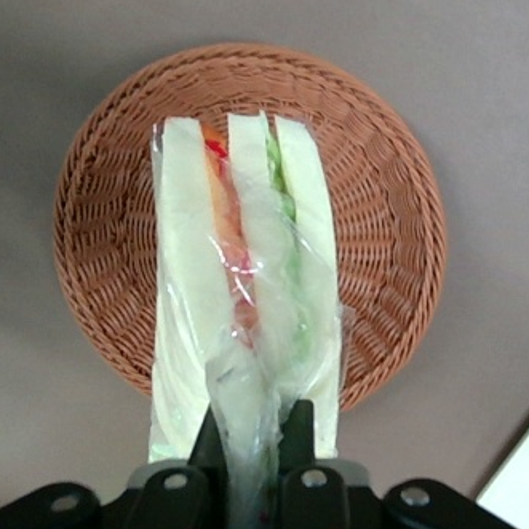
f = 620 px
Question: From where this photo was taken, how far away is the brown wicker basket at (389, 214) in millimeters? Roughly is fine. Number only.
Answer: 487

